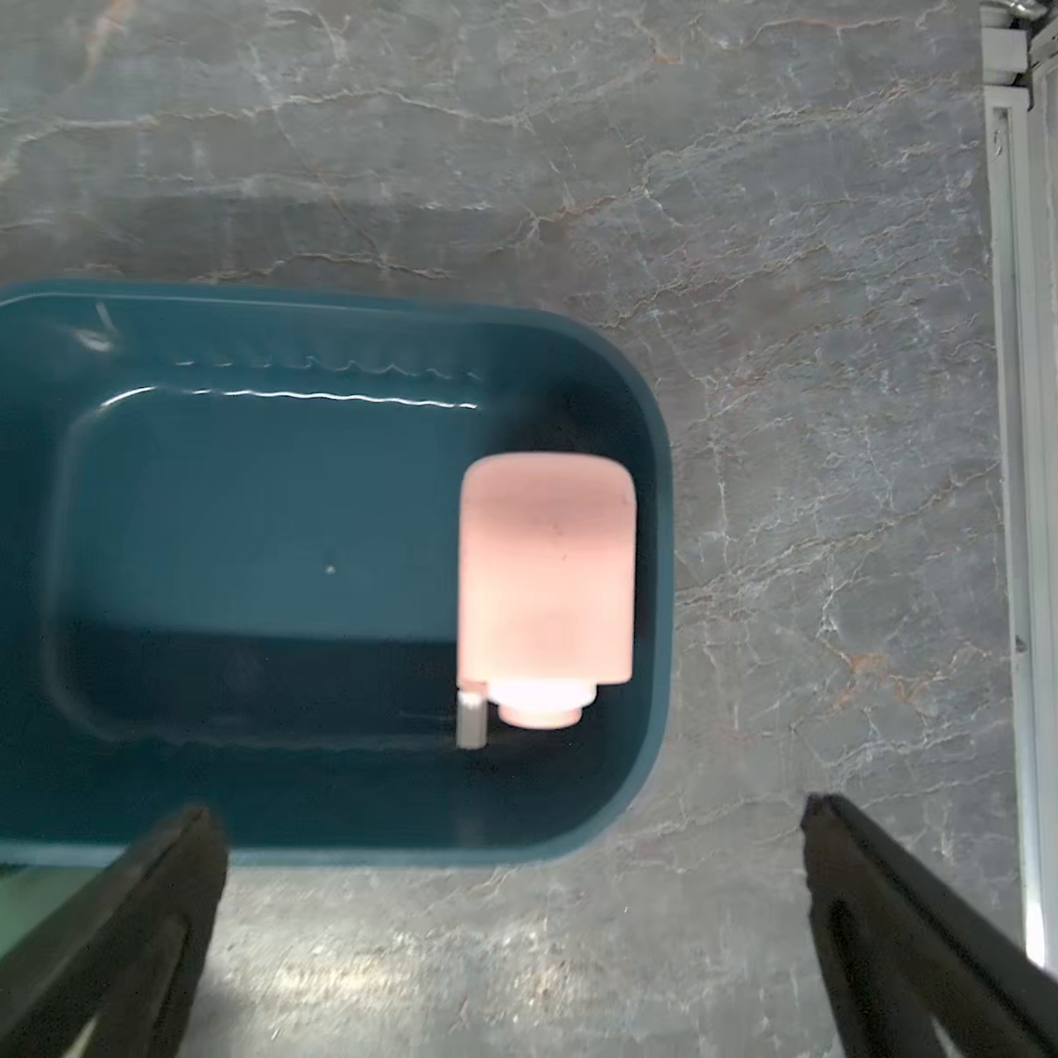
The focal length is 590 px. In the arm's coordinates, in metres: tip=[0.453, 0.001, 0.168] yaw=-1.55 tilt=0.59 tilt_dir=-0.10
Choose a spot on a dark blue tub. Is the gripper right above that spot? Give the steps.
Dark blue tub: pixel (163, 570)
Where the gripper would land: (481, 689)
Gap right in the image ~ -0.132 m
Gap up in the image ~ 0.046 m
Image right, in the arm's axes = (cos(yaw), sin(yaw)) = (cos(-1.55), sin(-1.55)) = (0.021, -1.000)
Image up, in the arm's axes = (-sin(yaw), cos(yaw)) = (1.000, 0.021)
Move = gap right * image right + gap up * image up = -0.132 * (0.021, -1.000) + 0.046 * (1.000, 0.021) = (0.043, 0.133) m
New position = tip + move = (0.453, 0.001) + (0.043, 0.133) = (0.496, 0.134) m
Length of the move = sqrt(0.043**2 + 0.133**2) = 0.140 m
Lined up (within 0.02 m)? 0.140 >= 0.02, so no
